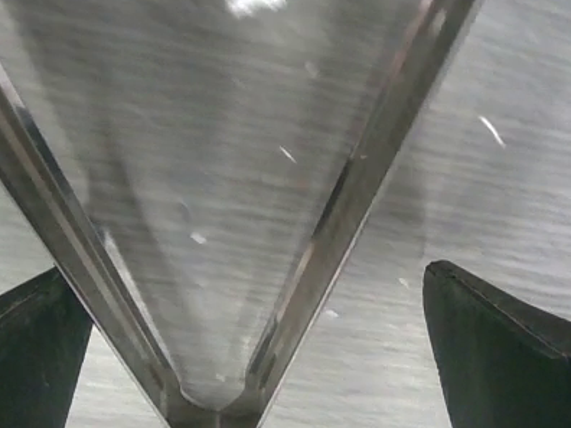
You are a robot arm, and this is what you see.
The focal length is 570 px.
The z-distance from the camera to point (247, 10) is 11.1 cm.
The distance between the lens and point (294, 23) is 11.3 cm.
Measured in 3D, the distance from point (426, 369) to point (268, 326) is 6.0 cm.
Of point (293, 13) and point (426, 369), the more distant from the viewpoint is point (426, 369).
